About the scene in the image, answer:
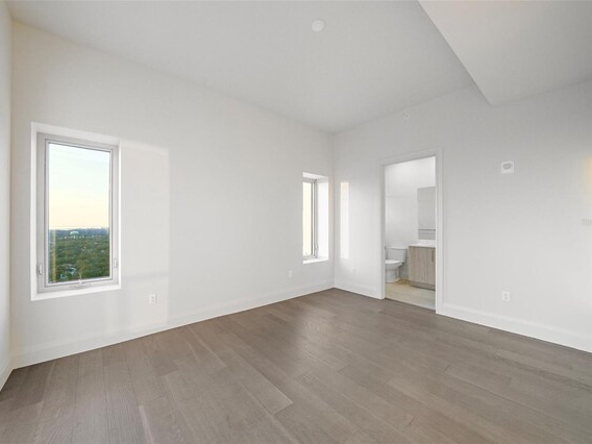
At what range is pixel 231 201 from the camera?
3370 mm

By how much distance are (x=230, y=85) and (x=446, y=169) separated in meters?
3.03

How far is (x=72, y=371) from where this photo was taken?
1.99 metres

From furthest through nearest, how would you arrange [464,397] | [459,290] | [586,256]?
1. [459,290]
2. [586,256]
3. [464,397]

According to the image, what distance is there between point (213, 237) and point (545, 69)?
380 cm

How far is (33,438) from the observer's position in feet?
4.45

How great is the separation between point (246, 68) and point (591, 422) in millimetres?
3956

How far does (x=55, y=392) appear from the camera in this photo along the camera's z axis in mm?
1736

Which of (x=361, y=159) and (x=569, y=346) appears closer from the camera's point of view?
(x=569, y=346)

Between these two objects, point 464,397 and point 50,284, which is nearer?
point 464,397

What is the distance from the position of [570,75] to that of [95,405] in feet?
15.8

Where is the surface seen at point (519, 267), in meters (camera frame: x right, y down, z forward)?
(2.51, 0.51, 2.92)

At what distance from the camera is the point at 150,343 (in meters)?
2.50

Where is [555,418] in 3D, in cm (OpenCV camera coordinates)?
(163, 124, 165)

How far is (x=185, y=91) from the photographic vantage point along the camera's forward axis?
2943 millimetres

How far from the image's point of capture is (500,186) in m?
3.04

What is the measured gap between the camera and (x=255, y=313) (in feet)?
11.2

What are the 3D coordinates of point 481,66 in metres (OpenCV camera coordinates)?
(1.64, -1.39, 2.30)

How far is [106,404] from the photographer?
1.63m

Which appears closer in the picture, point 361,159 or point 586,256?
point 586,256

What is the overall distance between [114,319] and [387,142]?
430 cm

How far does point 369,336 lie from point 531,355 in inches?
56.3

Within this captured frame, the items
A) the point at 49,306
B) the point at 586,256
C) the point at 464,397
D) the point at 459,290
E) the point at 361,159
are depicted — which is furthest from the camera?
the point at 361,159
